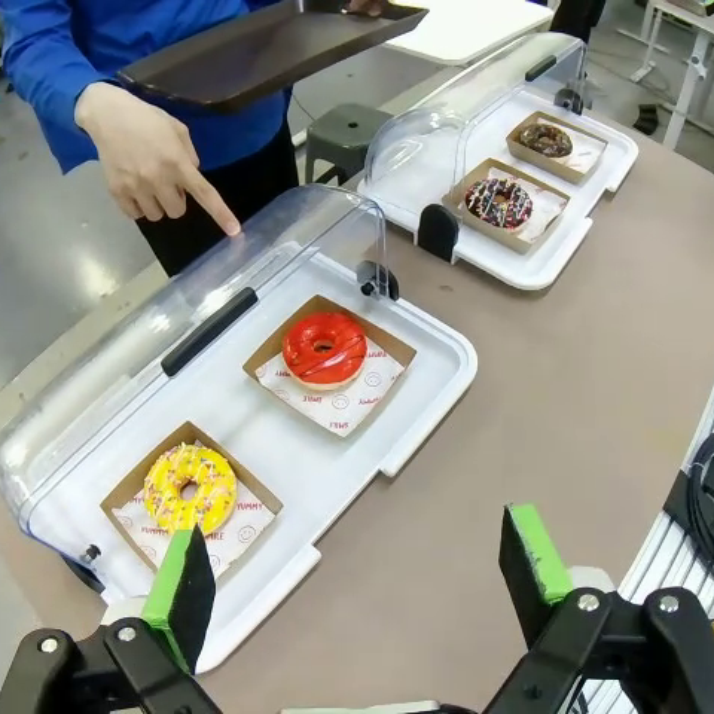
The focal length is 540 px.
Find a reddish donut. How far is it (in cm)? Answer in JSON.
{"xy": [326, 345], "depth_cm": 59.0}
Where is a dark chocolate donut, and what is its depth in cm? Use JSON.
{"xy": [499, 201], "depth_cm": 68.0}
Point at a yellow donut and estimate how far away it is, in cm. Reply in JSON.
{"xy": [188, 464], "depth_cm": 51.1}
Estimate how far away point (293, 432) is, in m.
0.559
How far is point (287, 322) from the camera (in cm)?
60.8
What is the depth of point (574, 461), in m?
0.522
